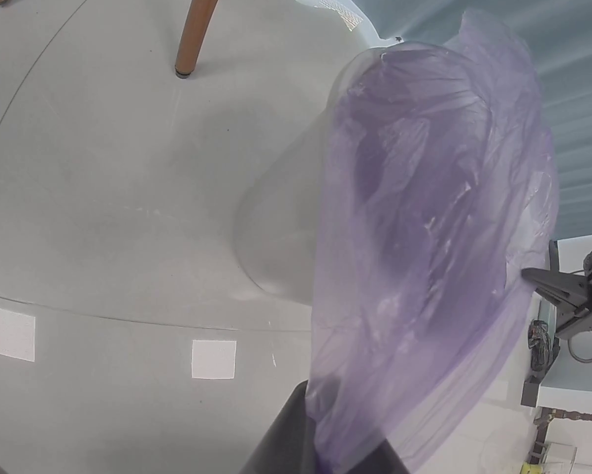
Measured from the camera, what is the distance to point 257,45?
393 millimetres

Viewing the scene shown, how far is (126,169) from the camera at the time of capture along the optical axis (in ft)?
0.89

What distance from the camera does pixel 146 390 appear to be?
0.793 ft

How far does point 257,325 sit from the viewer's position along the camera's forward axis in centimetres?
32.5

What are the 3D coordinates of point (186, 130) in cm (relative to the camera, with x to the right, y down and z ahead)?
(-14.5, -14.1, 31.5)

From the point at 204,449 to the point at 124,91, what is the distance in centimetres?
47.0

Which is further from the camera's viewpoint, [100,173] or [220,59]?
[220,59]

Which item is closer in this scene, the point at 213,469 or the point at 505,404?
the point at 213,469

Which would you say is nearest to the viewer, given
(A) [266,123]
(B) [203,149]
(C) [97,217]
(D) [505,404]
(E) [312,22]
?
(C) [97,217]

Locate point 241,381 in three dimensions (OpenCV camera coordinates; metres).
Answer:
(-0.073, 0.186, 0.299)

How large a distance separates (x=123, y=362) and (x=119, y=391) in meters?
0.04

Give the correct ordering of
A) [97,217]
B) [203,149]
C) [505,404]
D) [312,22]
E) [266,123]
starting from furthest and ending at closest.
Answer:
[505,404] → [312,22] → [266,123] → [203,149] → [97,217]

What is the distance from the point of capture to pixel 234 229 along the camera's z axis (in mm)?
330

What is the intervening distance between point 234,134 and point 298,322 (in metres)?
0.28

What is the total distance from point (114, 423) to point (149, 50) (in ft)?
1.59

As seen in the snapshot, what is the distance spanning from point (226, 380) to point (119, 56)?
1.509 ft

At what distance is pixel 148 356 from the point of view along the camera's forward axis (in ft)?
0.82

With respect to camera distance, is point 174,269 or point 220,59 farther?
point 220,59

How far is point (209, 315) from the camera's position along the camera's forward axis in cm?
29.7

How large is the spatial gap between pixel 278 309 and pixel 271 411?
0.483 feet

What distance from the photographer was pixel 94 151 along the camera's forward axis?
253mm

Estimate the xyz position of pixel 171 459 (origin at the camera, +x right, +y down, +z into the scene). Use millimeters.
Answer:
(-160, 271, 232)

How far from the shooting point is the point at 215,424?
0.889ft
